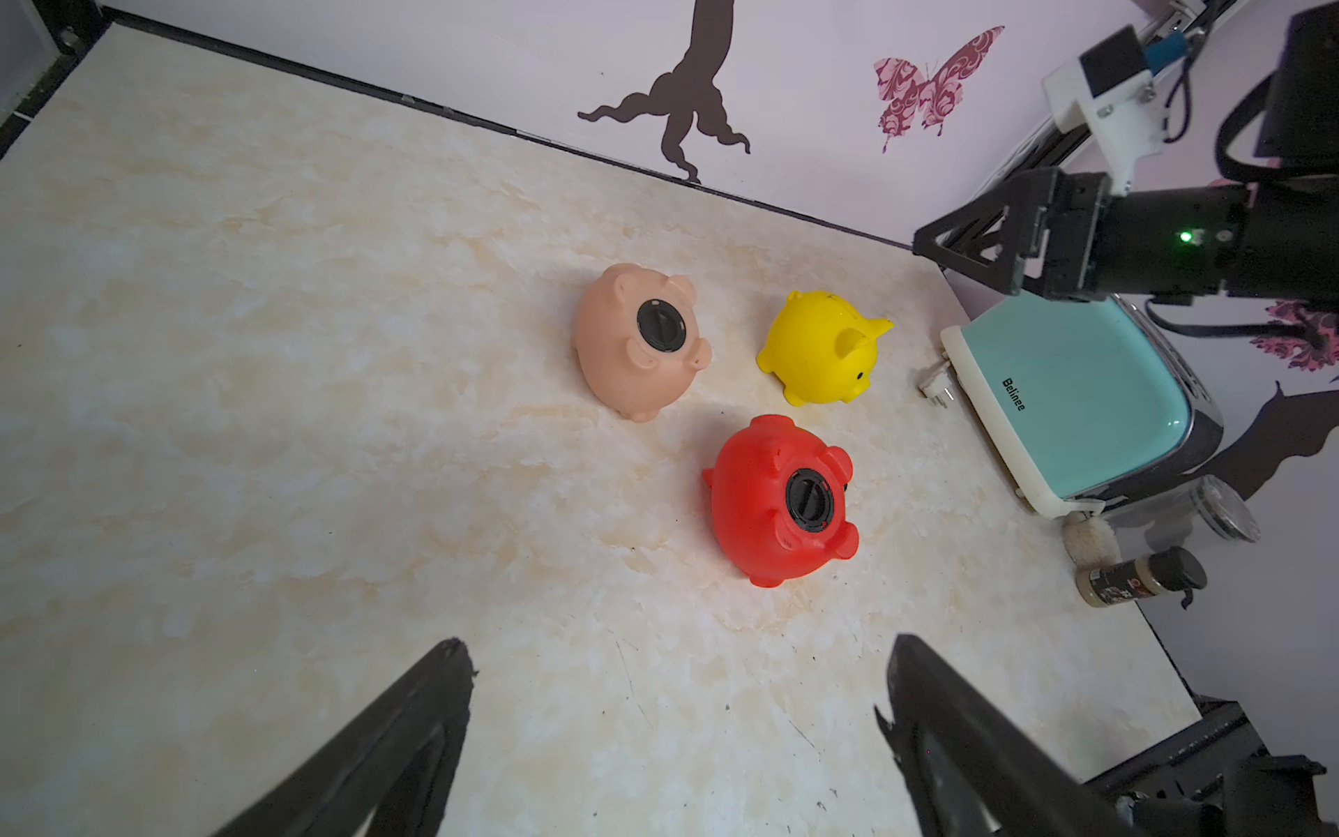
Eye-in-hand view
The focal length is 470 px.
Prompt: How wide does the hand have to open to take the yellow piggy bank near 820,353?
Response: About 10.8 cm

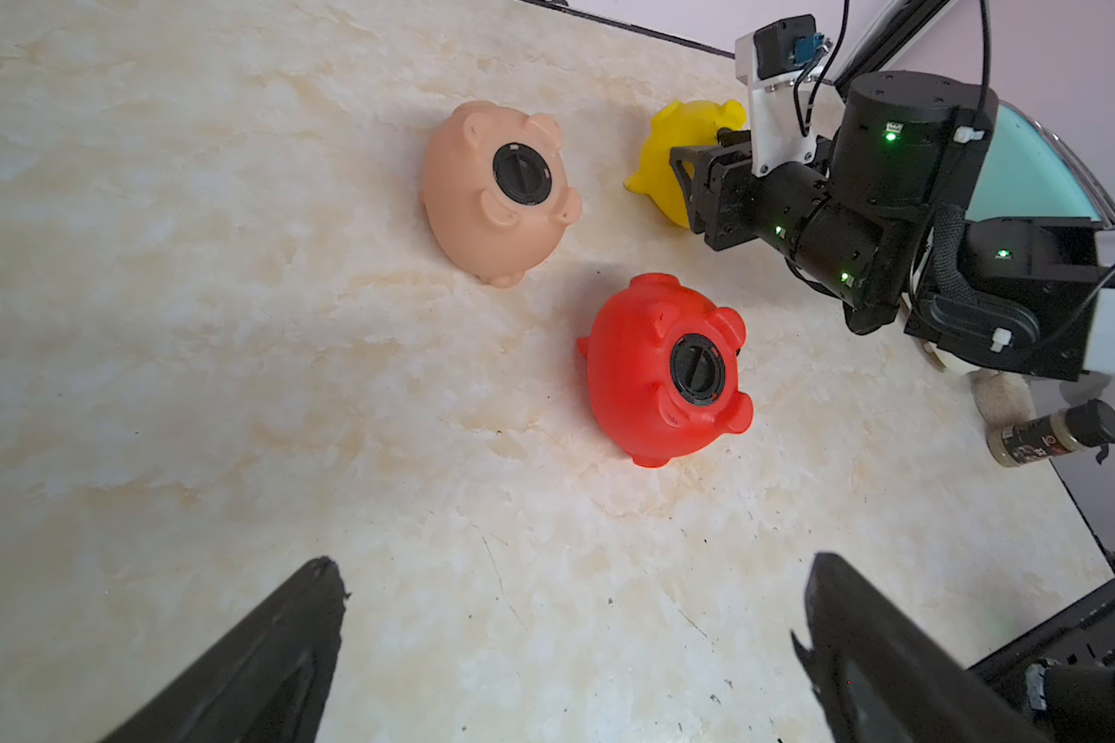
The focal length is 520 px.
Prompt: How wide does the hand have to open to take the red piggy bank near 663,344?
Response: About 11.3 cm

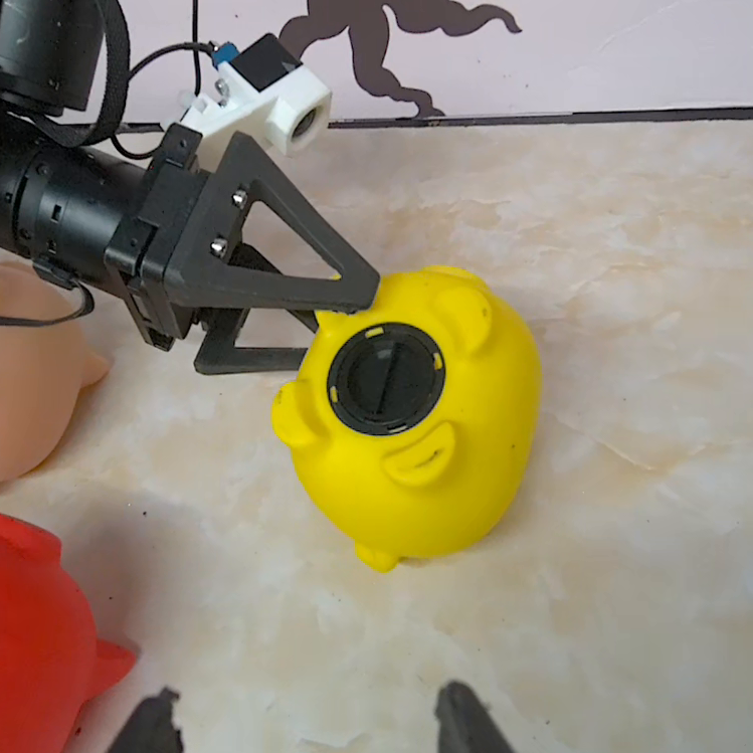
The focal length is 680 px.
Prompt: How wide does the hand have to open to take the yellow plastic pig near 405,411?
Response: About 10.5 cm

